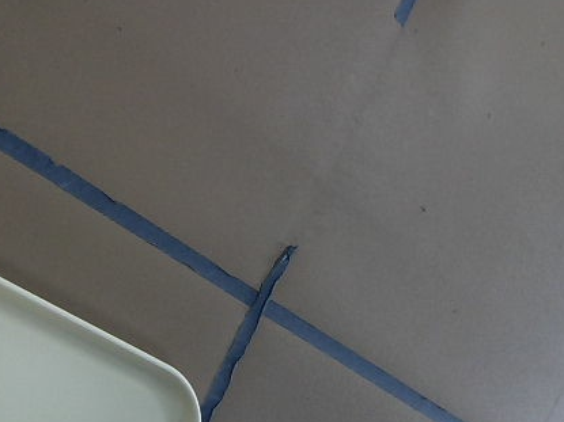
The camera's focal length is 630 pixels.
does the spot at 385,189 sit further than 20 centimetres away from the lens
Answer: yep
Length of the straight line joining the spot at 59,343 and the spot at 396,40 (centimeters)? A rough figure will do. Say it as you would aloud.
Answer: twenty-eight centimetres
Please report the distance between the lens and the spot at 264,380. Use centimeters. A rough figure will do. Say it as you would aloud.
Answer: thirty-five centimetres
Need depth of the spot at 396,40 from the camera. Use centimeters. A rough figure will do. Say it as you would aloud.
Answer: forty-two centimetres
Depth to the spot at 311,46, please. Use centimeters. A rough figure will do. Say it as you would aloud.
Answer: thirty-eight centimetres
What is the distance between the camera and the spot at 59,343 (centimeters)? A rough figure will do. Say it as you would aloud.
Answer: twenty-nine centimetres
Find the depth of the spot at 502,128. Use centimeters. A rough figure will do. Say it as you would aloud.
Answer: forty-seven centimetres
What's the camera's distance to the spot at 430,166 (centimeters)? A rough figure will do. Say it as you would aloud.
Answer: forty-three centimetres
